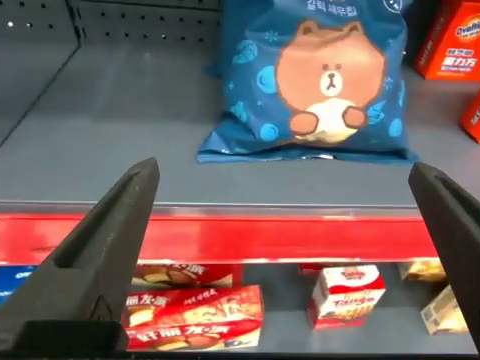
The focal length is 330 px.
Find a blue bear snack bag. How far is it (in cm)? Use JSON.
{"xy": [310, 58], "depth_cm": 26.8}
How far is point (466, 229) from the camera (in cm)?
8.9
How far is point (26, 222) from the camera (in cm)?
23.9
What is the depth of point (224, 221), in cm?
25.9
